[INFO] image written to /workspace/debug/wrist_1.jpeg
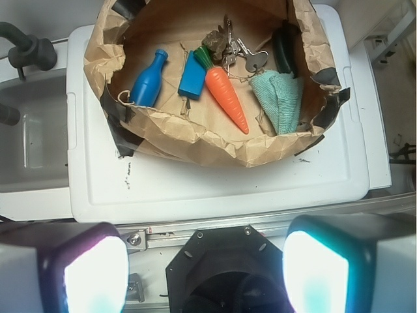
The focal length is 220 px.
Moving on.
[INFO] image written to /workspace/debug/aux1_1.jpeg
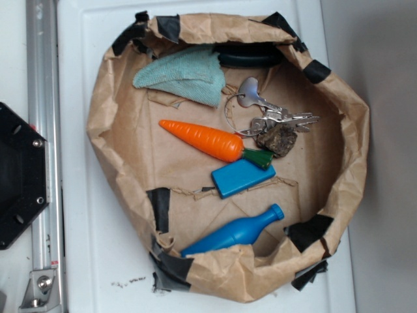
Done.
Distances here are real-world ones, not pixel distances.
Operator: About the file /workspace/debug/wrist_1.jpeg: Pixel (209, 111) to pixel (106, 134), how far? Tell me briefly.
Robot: Close to 5.9 inches.
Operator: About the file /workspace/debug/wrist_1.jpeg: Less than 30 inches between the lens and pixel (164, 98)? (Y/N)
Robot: Y.
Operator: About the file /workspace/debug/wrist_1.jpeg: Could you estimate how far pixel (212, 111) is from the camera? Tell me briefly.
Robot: Roughly 11.4 inches.
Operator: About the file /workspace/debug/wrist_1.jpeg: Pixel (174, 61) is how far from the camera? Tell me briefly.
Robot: Depth: 11.7 inches.
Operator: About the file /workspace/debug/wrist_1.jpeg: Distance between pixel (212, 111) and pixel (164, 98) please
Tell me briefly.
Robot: Close to 2.7 inches.
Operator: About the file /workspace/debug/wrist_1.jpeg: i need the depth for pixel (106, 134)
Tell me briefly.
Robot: Depth: 12.0 inches.
